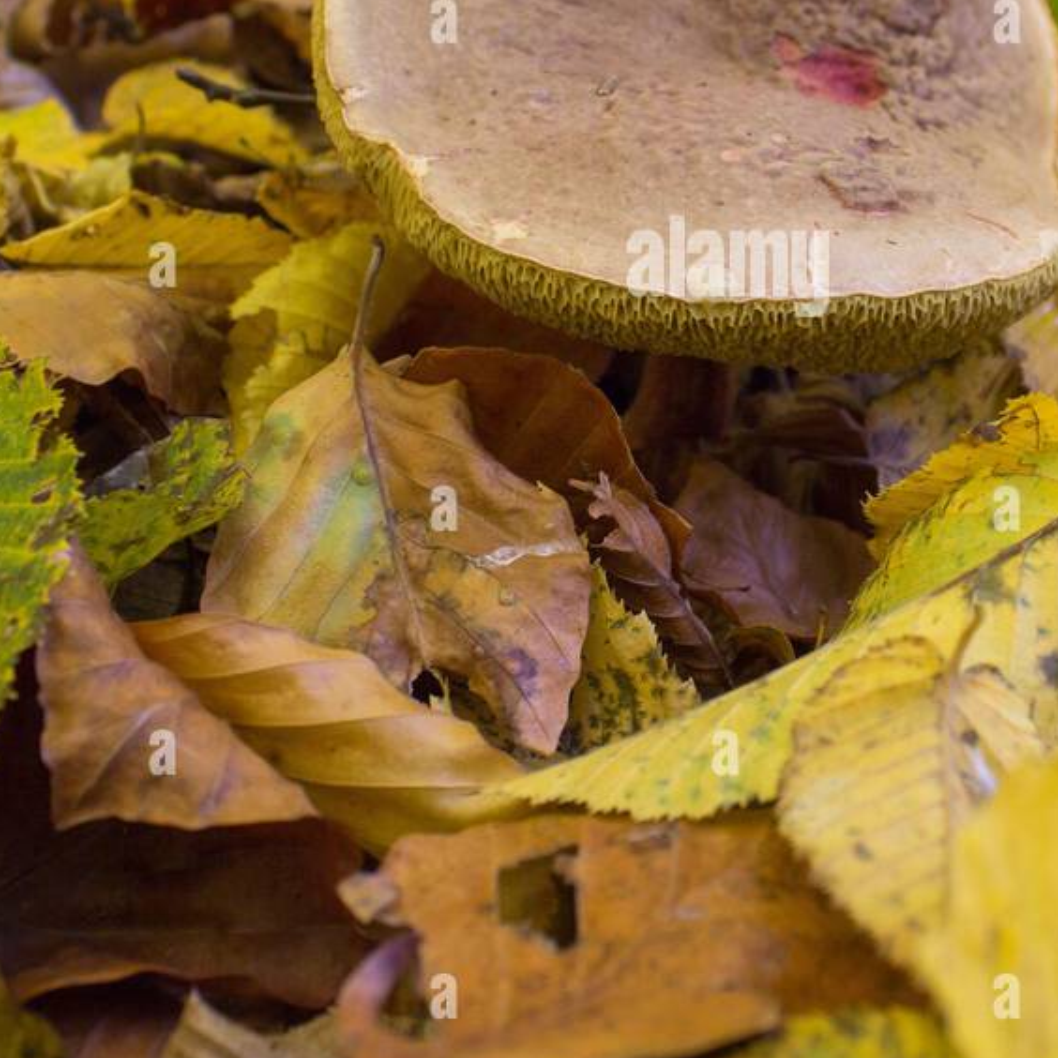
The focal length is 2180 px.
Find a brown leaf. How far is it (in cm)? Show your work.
Location: (604, 944)
Edge pixels: (351, 983), (858, 935)
Size in the image = √((858 − 351)² + (983 − 935)²) = 509 px
Physical size ≈ 4.2 cm
Depth = focal length × physical size / size in the image = 2180 × 4.2 / 509 = 18.0 cm
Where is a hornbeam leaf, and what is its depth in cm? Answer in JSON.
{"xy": [929, 595], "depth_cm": 20.6}
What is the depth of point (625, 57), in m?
0.245
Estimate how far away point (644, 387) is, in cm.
24.8
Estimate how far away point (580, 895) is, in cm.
18.2
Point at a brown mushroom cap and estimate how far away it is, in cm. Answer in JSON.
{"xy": [702, 100], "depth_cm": 24.1}
